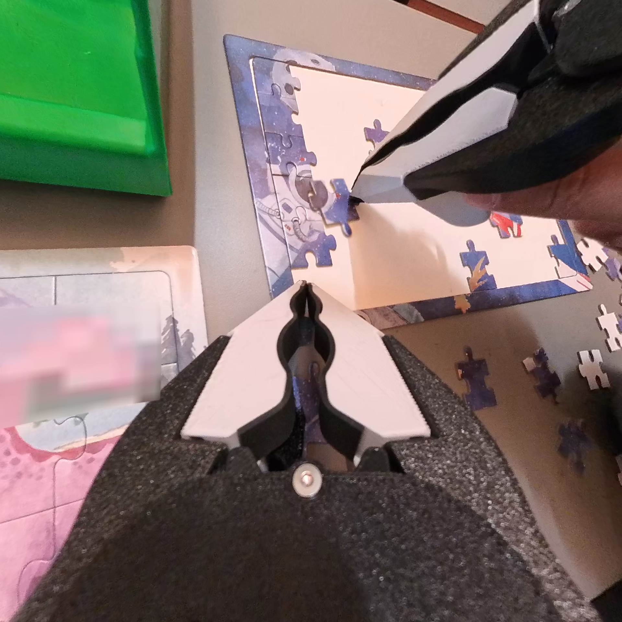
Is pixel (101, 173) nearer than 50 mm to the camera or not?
no
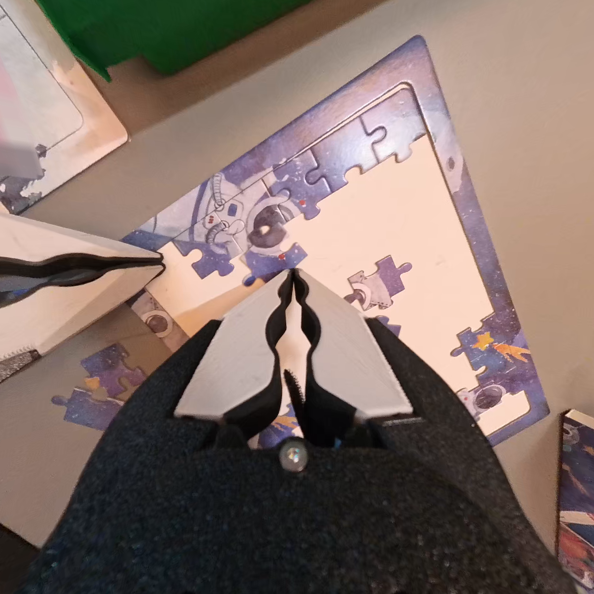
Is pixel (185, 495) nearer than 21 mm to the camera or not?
no
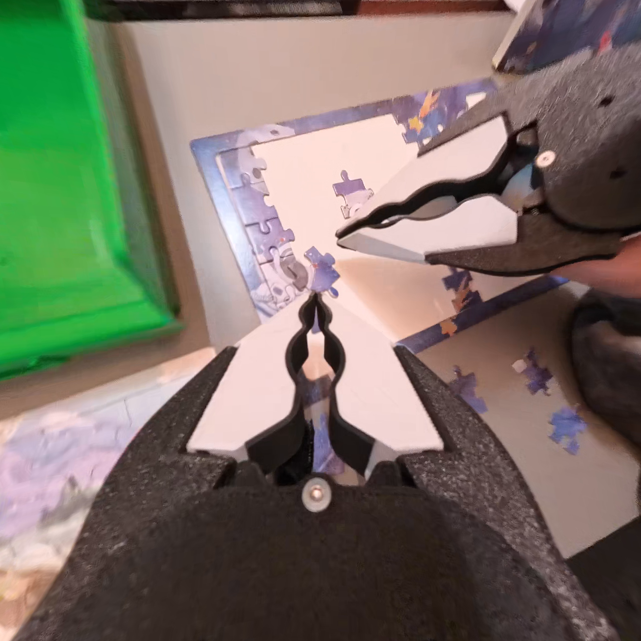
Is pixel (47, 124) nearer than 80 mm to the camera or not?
no
